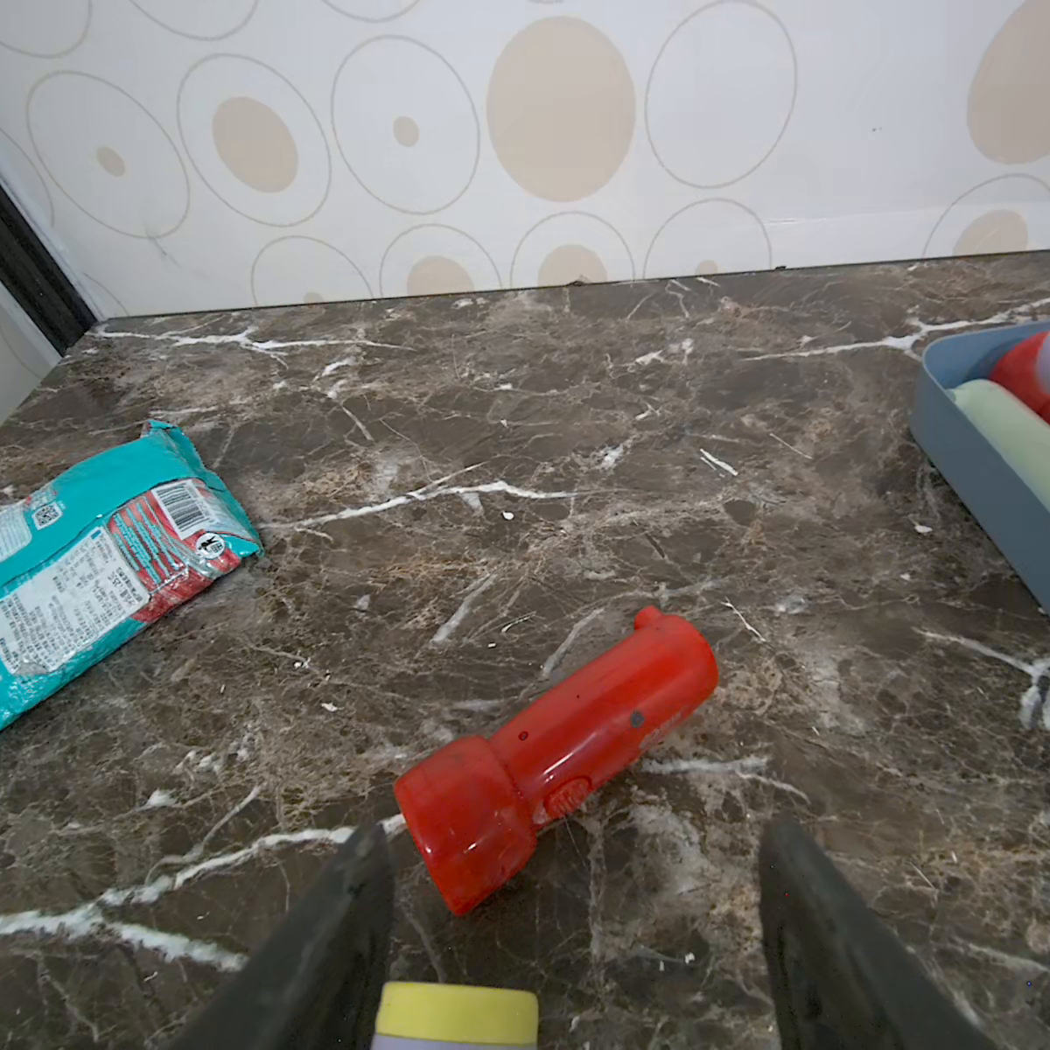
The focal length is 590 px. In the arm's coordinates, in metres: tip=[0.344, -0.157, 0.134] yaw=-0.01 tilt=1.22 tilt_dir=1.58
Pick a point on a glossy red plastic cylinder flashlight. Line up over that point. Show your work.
Glossy red plastic cylinder flashlight: at (490, 789)
Where the gripper would land: (595, 978)
Gap right in the picture ≈ -0.031 m
Gap up in the picture ≈ 0.041 m
Picture right, in the arm's axes = (cos(yaw), sin(yaw)) = (cos(-0.01), sin(-0.01)) = (1.000, -0.010)
Picture up, in the arm's axes = (-sin(yaw), cos(yaw)) = (0.010, 1.000)
Move = gap right * picture right + gap up * picture up = -0.031 * (1.000, -0.010) + 0.041 * (0.010, 1.000) = (-0.031, 0.041) m
Goal = tip + move = (0.344, -0.157) + (-0.031, 0.041) = (0.313, -0.116) m
Length of the move = sqrt((-0.031)^2 + 0.041^2) = 0.051 m
Lined up before the move (within 0.02 m)? 0.051 >= 0.02, so no
